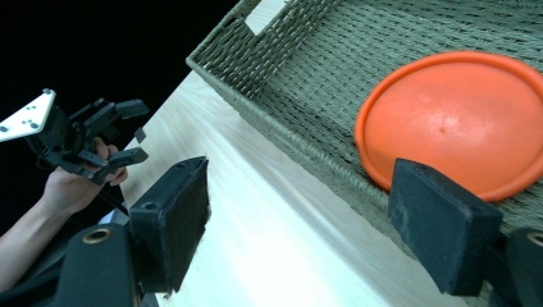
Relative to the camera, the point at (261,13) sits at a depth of 533 mm.
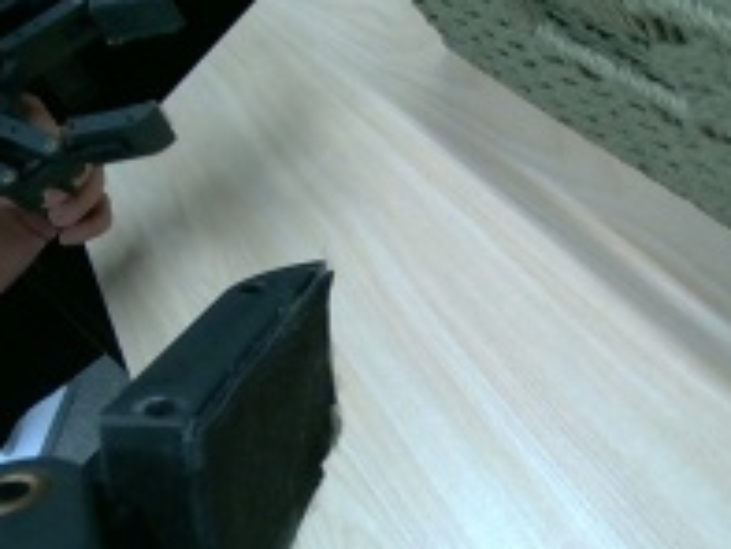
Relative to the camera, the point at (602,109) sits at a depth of 275 mm.
